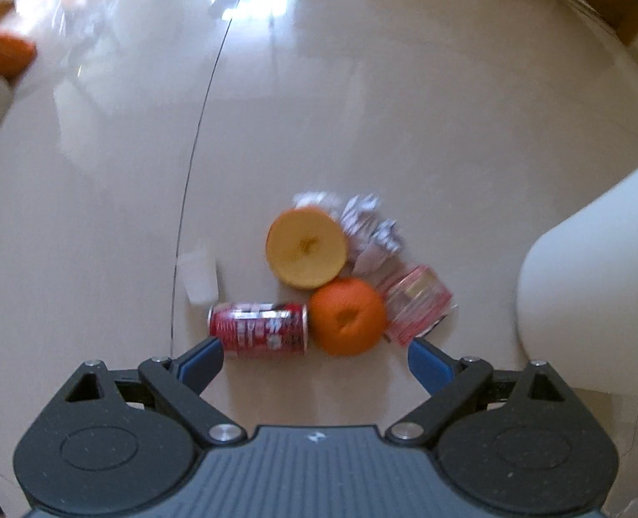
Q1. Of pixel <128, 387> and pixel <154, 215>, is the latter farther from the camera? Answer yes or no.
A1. yes

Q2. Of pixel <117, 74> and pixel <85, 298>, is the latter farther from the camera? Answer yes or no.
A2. no

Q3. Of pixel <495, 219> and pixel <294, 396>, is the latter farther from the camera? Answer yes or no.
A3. no

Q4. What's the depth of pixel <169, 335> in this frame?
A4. ~274 millimetres

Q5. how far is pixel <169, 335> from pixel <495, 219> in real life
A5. ~379 millimetres

